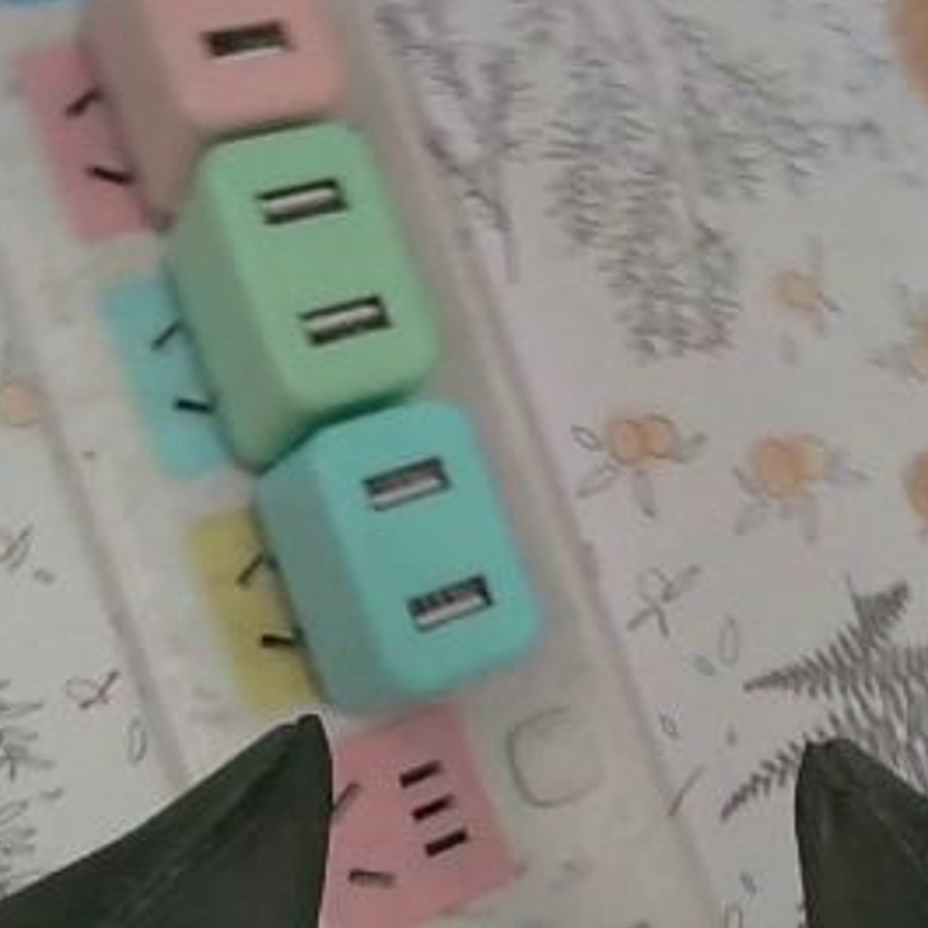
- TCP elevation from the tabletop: 0.121 m.
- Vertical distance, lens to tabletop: 0.261 m.
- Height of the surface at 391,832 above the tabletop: 0.030 m.
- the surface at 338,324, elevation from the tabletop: 0.074 m.
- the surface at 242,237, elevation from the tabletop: 0.076 m.
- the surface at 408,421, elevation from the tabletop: 0.075 m.
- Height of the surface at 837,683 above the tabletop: 0.000 m.
